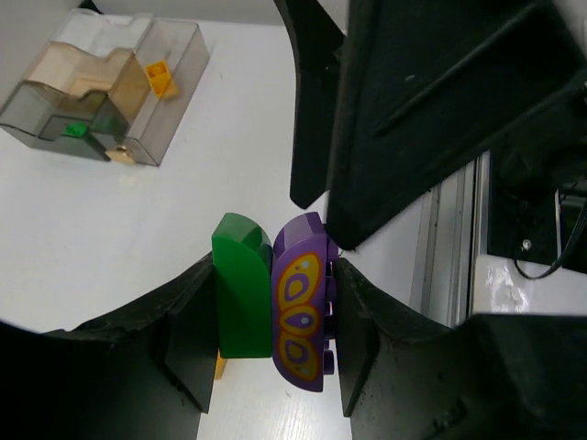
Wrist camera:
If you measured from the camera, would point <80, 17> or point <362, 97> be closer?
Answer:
point <362, 97>
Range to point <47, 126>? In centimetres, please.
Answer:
57.8
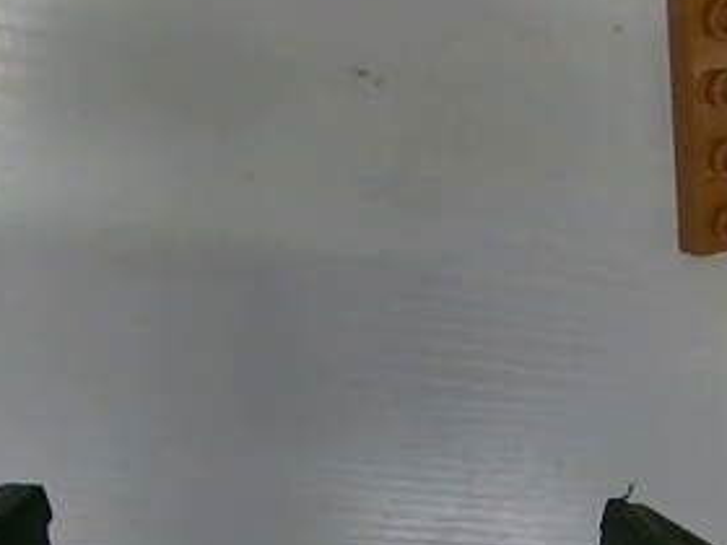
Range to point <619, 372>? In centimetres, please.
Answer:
26.5
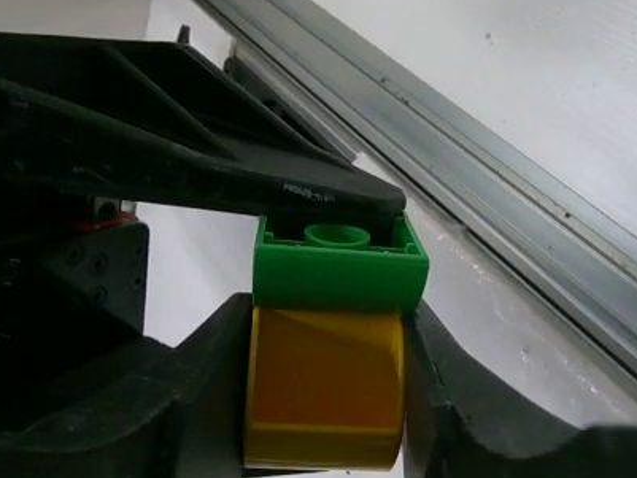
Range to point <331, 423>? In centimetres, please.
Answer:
12.5
